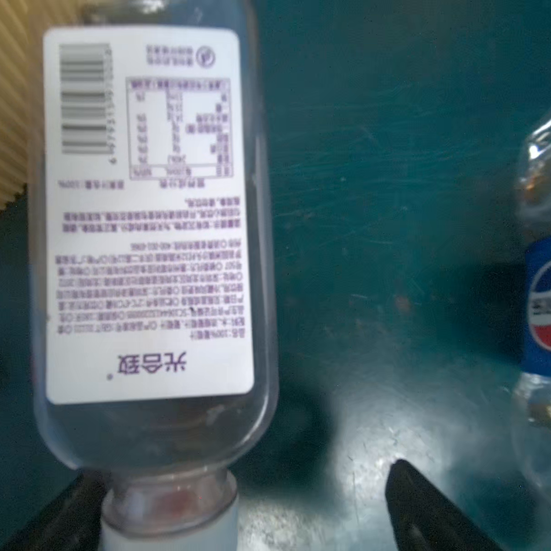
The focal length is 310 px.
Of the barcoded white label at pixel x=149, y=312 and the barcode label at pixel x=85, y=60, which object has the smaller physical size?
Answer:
barcode label
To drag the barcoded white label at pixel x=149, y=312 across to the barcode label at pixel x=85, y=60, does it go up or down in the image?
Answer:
up
